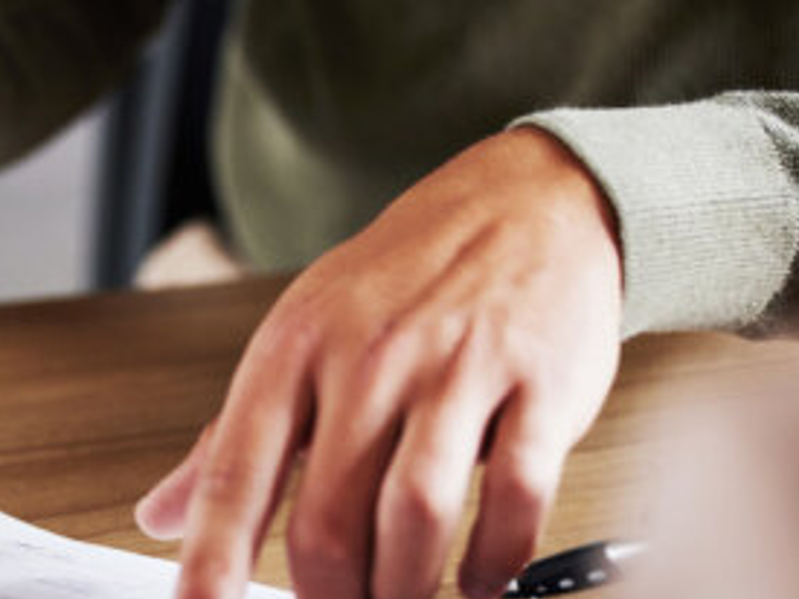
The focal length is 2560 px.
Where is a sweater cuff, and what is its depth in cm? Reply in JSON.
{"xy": [690, 210], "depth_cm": 73.5}
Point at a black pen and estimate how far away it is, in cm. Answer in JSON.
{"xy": [573, 571], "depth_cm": 74.9}
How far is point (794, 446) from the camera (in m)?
0.387
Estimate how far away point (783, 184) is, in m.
0.771
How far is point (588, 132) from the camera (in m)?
0.726
